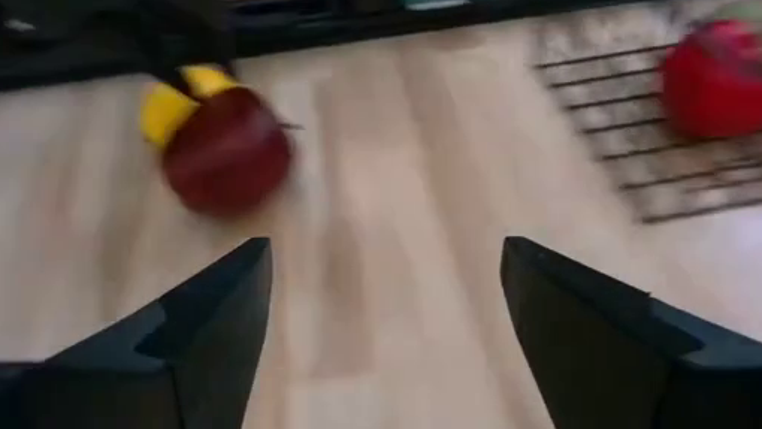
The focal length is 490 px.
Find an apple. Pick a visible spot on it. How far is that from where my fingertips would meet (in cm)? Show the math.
Where the fingertips would meet: pixel (401, 264), depth: about 10.9 cm
Apple: pixel (227, 154), depth: about 26.4 cm
Ahead = object depth - fingertip depth = 26.4 - 10.9 = 15.5 cm
Right of the fingertips: about -7.9 cm
Down from the fingertips: about -3.3 cm
Straight-line distance = sqrt(ahead^2 + right^2 + down^2) = sqrt(15.5^2 + (-7.9)^2 + (-3.3)^2) = 17.7 cm
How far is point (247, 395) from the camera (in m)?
0.088
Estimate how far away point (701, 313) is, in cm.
23.2
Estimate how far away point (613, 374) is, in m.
0.070
